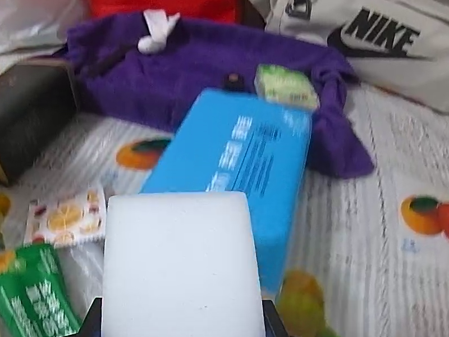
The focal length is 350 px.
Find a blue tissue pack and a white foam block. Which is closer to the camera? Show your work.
Blue tissue pack: pixel (243, 156), depth: about 20.0 cm
White foam block: pixel (182, 297), depth: about 10.4 cm
Compare the depths: 10.4 < 20.0
Closer to the camera: white foam block
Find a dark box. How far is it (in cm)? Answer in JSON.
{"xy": [14, 117], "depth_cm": 25.5}
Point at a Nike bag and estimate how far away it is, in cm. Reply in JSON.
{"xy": [373, 28], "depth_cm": 32.4}
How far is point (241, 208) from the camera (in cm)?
12.4
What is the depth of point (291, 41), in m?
0.383
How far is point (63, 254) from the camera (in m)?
0.222
